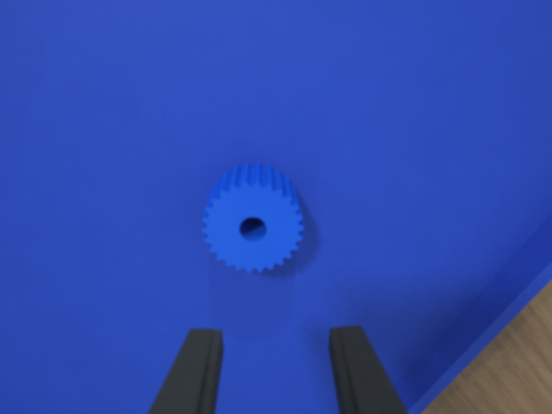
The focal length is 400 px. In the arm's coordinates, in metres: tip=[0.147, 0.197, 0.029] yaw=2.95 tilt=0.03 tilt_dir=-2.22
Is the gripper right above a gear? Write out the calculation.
Gear: pixel (252, 233)
Spot straight below the gripper: (271, 228)
Gap right in the picture: about -0.006 m
Gap up in the picture: about -0.003 m
Picture right, in the arm's axes = (cos(yaw), sin(yaw)) = (cos(2.95), sin(2.95)) = (-0.982, 0.190)
Picture up, in the arm's axes = (-sin(yaw), cos(yaw)) = (-0.190, -0.982)
Move = gap right * picture right + gap up * picture up = -0.006 * (-0.982, 0.190) + (-0.003) * (-0.190, -0.982) = (0.006, 0.002) m
New position = tip + move = (0.147, 0.197) + (0.006, 0.002) = (0.153, 0.199) m
Distance to move = sqrt(0.006^2 + 0.002^2) = 0.006 m
Lined up (within 0.02 m)? 0.006 < 0.02, so yes
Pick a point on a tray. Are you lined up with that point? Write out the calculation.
Tray: pixel (303, 96)
Spot straight below the gripper: (271, 228)
Gap right in the picture: about 0.010 m
Gap up in the picture: about 0.036 m
Picture right, in the arm's axes = (cos(yaw), sin(yaw)) = (cos(2.95), sin(2.95)) = (-0.982, 0.190)
Picture up, in the arm's axes = (-sin(yaw), cos(yaw)) = (-0.190, -0.982)
Move = gap right * picture right + gap up * picture up = 0.010 * (-0.982, 0.190) + 0.036 * (-0.190, -0.982) = (-0.017, -0.033) m
New position = tip + move = (0.147, 0.197) + (-0.017, -0.033) = (0.130, 0.164) m
Distance to move = sqrt((-0.017)^2 + (-0.033)^2) = 0.037 m
Lined up (within 0.02 m)? 0.037 >= 0.02, so no
